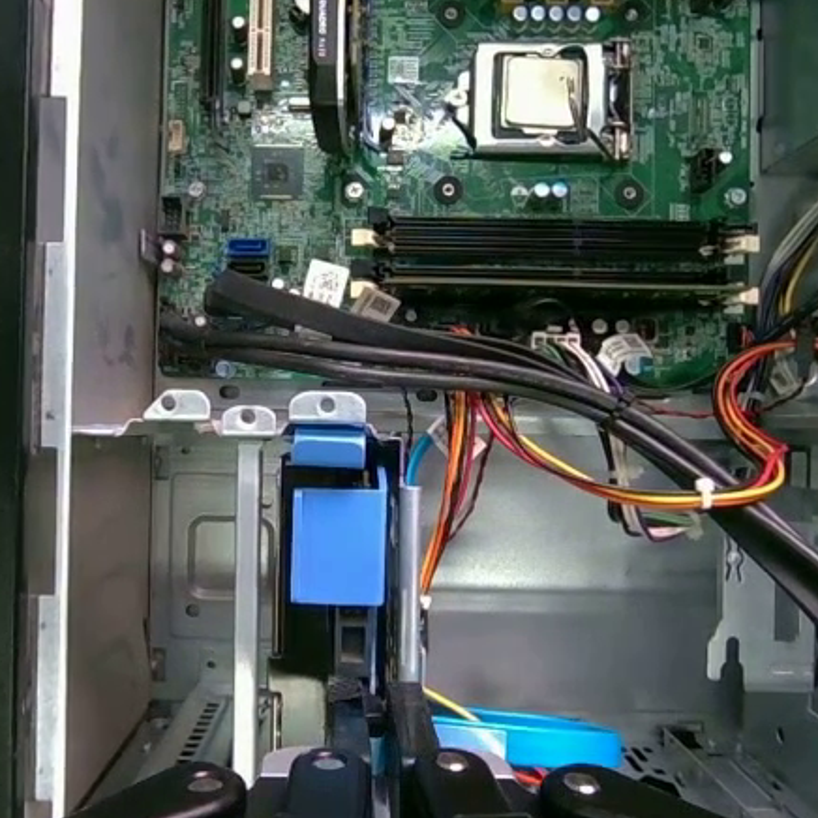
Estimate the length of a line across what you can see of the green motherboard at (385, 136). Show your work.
Actual size ≈ 24.5 cm
Edge pixels: (164, 136), (751, 136)
Size in pixels = 751 − 164 = 587 px
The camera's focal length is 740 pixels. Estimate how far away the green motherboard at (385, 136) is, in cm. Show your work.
Depth = focal length × actual size ÷ size in pixels = 740 × 24.5 ÷ 587 = 30.9 cm
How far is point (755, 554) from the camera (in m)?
0.224
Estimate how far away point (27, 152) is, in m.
0.155
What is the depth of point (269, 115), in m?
0.311
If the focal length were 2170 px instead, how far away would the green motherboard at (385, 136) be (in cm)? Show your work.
Depth = focal length × actual size ÷ size in pixels = 2170 × 24.5 ÷ 587 = 90.6 cm
